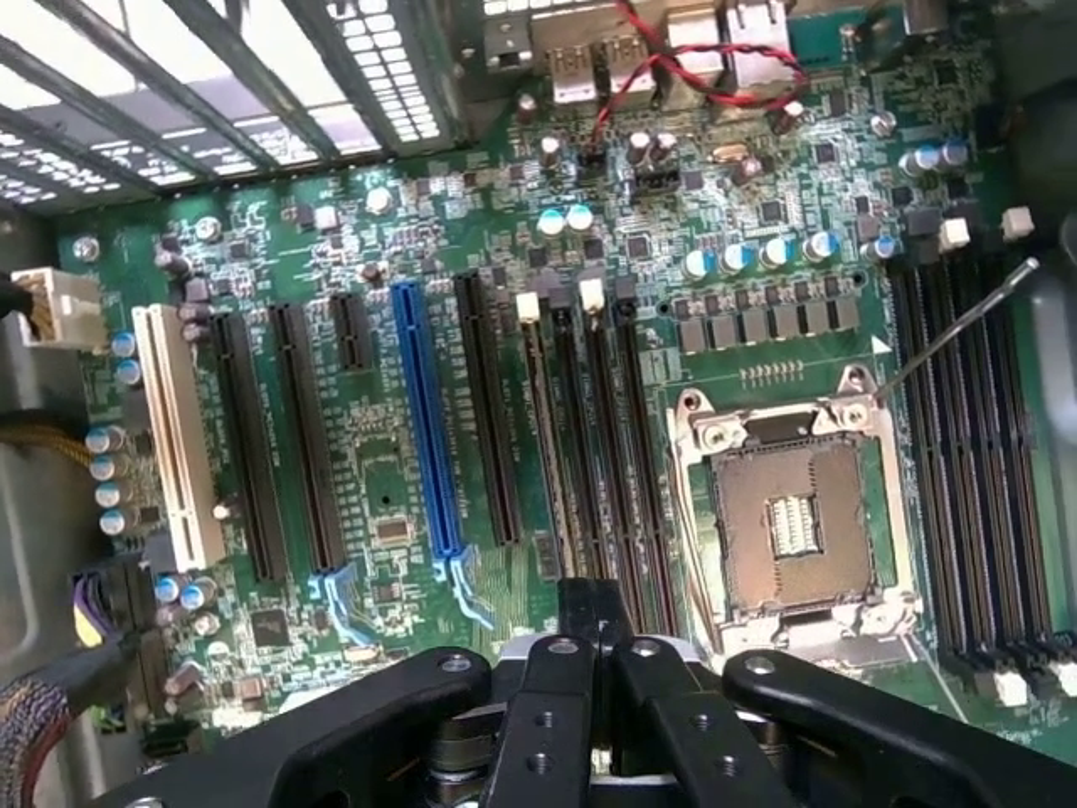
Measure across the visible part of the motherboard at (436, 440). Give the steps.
True span ≈ 31.8 cm
Edge pixels: (94, 476), (1038, 378)
Span in pixels = √((1038 - 94)² + (476 - 378)²) = 949 px
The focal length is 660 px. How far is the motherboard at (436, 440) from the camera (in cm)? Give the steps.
Depth = focal length · true span / span in pixels = 660 · 31.8 / 949 = 22.1 cm
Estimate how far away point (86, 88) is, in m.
0.151
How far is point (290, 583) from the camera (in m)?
0.226
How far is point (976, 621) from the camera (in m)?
0.221
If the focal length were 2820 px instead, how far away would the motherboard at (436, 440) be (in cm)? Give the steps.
Depth = focal length · true span / span in pixels = 2820 · 31.8 / 949 = 94.5 cm
